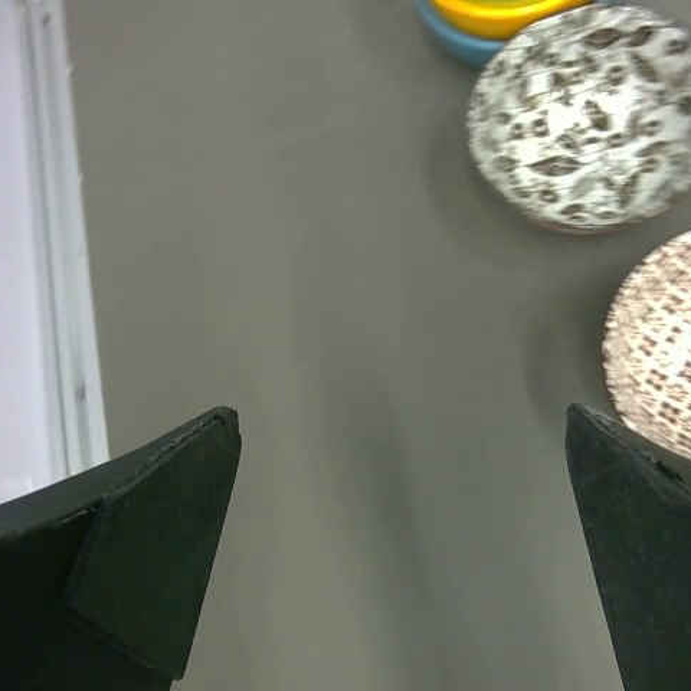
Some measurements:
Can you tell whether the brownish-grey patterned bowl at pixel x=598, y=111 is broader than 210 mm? No
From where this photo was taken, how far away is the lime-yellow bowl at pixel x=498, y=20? 281 mm
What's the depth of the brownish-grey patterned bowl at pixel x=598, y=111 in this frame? 305 mm
